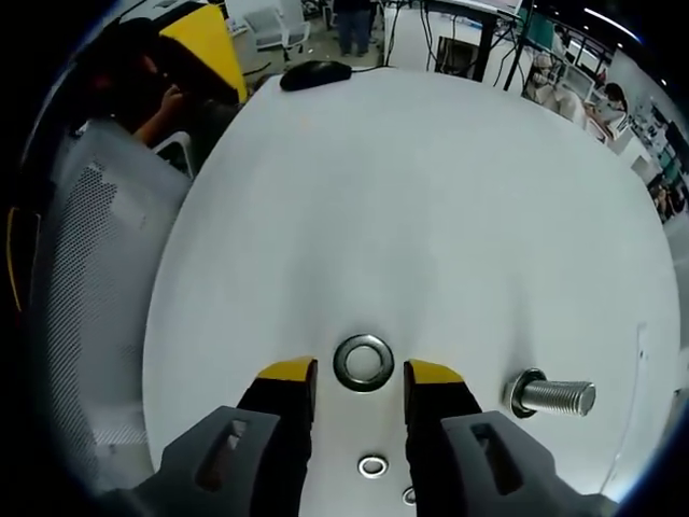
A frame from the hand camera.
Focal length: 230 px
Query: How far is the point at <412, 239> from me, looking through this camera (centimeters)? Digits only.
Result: 15.3
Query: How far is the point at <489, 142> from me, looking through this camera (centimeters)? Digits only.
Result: 19.4
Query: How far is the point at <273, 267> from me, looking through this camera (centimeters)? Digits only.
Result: 15.1
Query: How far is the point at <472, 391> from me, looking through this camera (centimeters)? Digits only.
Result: 11.2
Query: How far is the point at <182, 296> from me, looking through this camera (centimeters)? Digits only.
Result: 14.6
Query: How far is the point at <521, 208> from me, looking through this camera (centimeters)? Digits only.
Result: 15.9
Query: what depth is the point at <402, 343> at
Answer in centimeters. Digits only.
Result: 12.8
